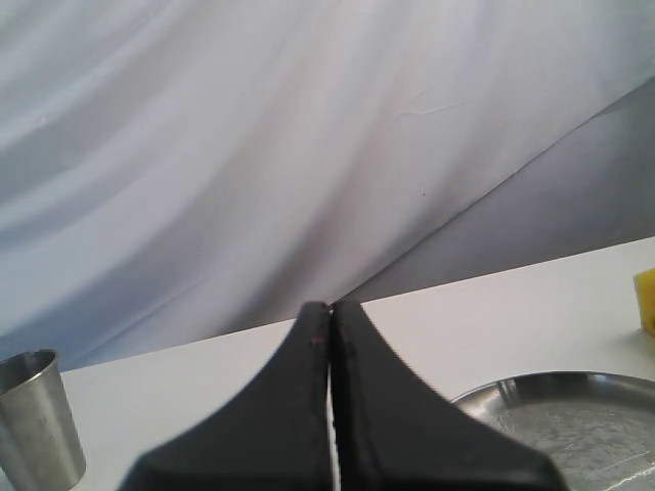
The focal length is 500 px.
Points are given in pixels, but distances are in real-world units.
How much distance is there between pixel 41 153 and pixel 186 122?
18.7cm

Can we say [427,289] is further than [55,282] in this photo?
No

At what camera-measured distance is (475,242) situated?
75.3 cm

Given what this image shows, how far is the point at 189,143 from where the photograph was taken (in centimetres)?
65.6

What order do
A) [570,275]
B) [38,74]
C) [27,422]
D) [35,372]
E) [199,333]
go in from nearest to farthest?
[27,422] < [35,372] < [570,275] < [38,74] < [199,333]

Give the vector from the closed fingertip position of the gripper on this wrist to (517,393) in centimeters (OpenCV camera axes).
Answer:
(12.5, 8.1, 21.6)

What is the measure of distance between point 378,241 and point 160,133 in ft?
1.099

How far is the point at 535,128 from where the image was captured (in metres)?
0.699

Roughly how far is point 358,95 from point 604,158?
0.361 metres

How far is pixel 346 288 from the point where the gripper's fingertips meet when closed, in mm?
643

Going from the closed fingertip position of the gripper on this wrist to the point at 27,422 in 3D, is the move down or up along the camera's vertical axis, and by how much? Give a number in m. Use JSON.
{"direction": "down", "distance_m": 0.105}

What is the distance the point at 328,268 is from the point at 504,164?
29.1 cm

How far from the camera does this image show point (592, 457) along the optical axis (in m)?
0.271

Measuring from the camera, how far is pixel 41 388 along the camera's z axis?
357 millimetres

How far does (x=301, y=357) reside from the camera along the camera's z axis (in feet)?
0.291

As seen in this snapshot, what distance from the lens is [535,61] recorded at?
0.670 metres

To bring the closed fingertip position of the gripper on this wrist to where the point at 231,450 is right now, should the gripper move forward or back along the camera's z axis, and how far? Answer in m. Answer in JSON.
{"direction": "back", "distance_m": 0.062}

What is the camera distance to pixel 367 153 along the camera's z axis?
2.253ft

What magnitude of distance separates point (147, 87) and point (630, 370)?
0.581m

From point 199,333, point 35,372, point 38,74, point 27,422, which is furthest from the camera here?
point 199,333

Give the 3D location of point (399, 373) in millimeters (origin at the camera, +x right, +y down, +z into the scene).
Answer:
(12, 25, 83)

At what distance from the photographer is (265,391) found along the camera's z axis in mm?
77

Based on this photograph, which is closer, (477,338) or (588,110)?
(477,338)

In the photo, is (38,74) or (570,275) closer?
(570,275)

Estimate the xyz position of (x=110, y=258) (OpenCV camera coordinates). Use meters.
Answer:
(-0.293, 0.048, 0.690)

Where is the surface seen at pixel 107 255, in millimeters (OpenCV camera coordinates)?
(-295, 44, 688)

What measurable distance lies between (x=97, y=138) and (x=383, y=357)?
644 mm
